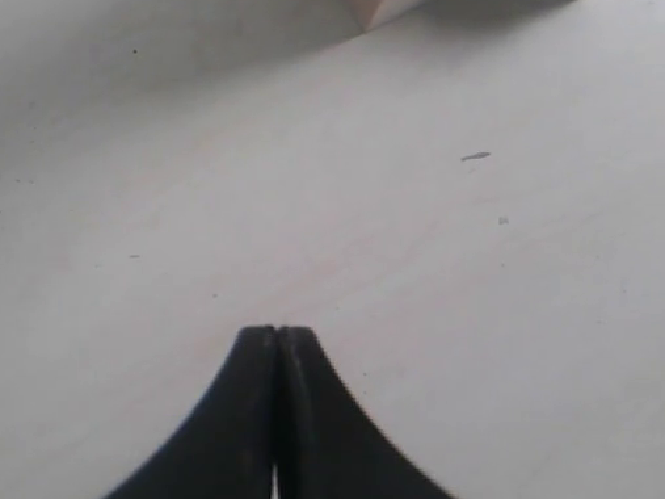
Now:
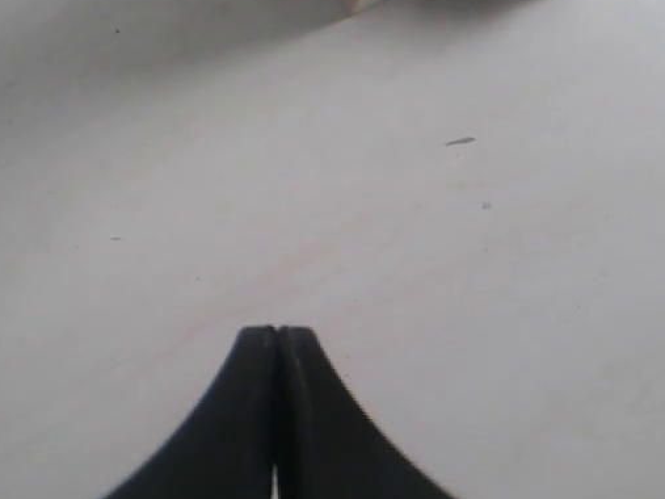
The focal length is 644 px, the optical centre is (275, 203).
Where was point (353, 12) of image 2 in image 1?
[367, 29]
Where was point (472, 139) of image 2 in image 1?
[487, 154]
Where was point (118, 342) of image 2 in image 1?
[136, 358]
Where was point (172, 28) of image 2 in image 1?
[188, 46]
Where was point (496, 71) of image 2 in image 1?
[510, 86]
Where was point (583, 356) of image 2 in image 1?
[602, 371]
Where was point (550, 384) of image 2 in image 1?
[569, 399]
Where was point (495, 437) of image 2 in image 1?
[514, 454]
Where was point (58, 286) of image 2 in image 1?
[77, 303]
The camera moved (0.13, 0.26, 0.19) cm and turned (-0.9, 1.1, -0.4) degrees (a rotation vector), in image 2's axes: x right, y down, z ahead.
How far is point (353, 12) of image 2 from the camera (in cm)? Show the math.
In image 1: (367, 29)
Lens distortion: small
Corrected for the turn = (367, 29) rotated by (0.9, -1.1, 0.4) degrees = (356, 19)
Parallax in y = 19 - 12 = 7 px, too small to triangulate
Estimated depth ≈ 30.0 cm
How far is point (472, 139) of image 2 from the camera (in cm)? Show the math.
In image 1: (487, 154)
Lens distortion: small
Corrected for the turn = (487, 154) rotated by (0.9, -1.1, 0.4) degrees = (474, 146)
Parallax in y = 146 - 139 = 7 px, too small to triangulate
Estimated depth ≈ 30.3 cm
